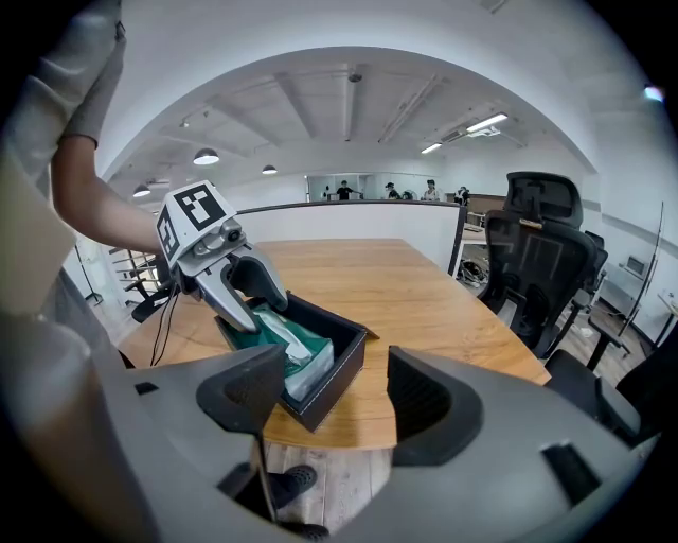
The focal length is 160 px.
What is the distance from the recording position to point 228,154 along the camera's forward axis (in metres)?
4.51

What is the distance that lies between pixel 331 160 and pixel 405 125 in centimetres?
272.7

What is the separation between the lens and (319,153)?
194.65 inches

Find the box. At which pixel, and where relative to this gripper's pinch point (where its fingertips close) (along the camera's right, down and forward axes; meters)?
(339, 366), offset (0.006, 0.053, 0.051)

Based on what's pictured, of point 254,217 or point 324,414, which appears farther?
point 254,217

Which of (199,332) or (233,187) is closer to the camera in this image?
(199,332)

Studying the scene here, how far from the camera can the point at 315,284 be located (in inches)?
20.06

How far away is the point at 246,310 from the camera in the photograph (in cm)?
16.4

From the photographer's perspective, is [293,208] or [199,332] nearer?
[199,332]

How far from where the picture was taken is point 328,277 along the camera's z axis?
0.56m

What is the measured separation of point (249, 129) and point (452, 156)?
6761 mm

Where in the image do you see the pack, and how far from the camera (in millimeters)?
(298, 345), 180 millimeters

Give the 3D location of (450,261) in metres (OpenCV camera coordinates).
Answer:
(0.877, -0.053, 1.135)

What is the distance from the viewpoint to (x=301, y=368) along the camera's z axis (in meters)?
0.17

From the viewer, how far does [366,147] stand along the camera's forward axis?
4.88 metres

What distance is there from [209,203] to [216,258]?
0.07 meters

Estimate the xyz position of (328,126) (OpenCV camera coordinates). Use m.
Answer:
(-0.375, -4.526, 4.163)

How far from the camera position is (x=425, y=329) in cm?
31.4

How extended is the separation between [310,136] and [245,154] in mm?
2529
